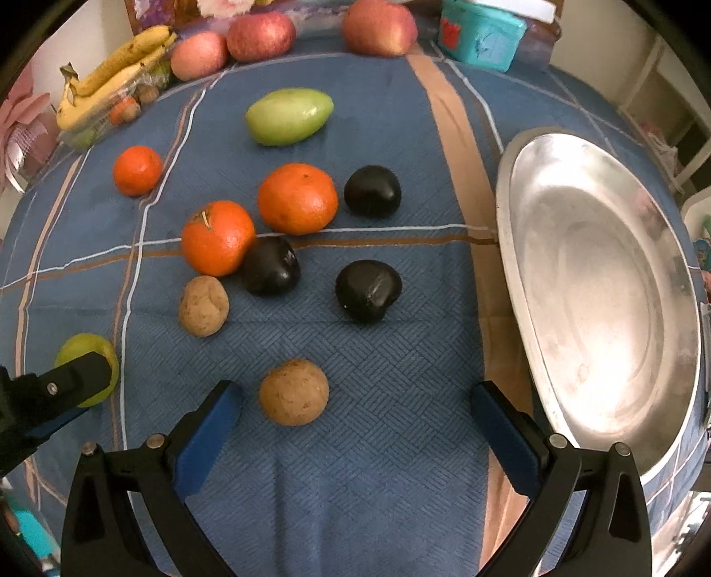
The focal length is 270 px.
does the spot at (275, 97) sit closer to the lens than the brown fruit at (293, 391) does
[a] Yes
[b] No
[b] No
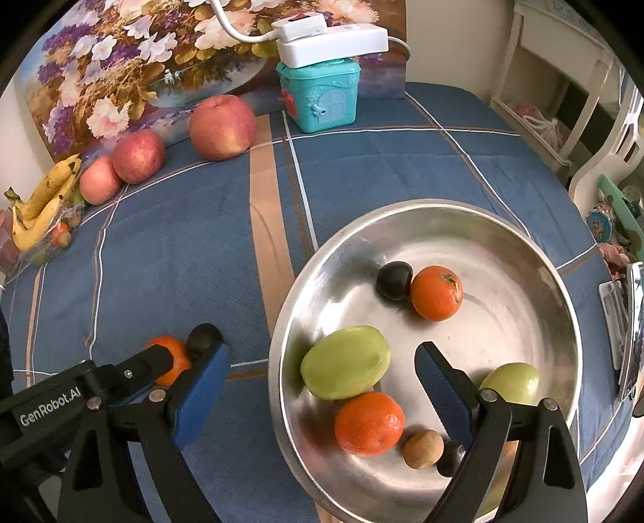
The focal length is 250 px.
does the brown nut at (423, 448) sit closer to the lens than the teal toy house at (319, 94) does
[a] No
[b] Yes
[b] Yes
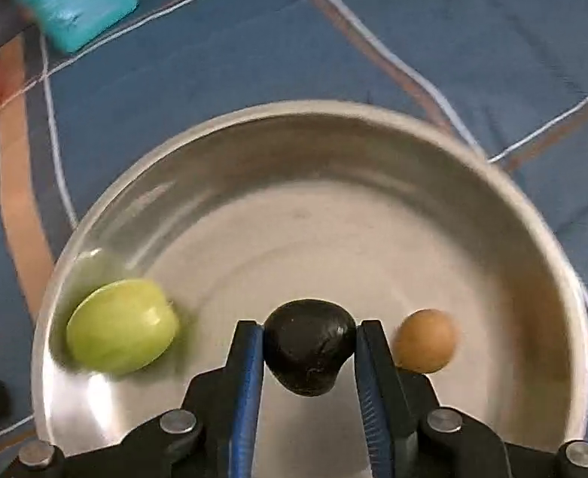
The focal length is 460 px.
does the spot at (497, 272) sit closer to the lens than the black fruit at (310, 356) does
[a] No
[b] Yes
[a] No
